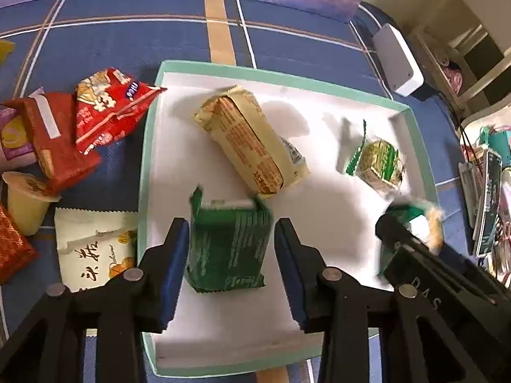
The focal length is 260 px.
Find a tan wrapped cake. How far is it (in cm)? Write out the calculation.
Location: (252, 142)
Edges: (214, 95), (287, 186)
Apparent span = √((287 - 214)² + (186 - 95)²) = 117 px
Actual span ≈ 8.3 cm
Depth = focal length × actual span / apparent span = 260 × 8.3 / 117 = 18.4 cm
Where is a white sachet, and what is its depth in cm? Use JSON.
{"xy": [94, 244], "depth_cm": 14.9}
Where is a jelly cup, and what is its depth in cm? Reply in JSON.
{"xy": [25, 201], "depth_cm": 13.4}
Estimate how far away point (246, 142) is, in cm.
17.8
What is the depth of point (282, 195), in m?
0.211
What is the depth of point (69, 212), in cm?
15.5
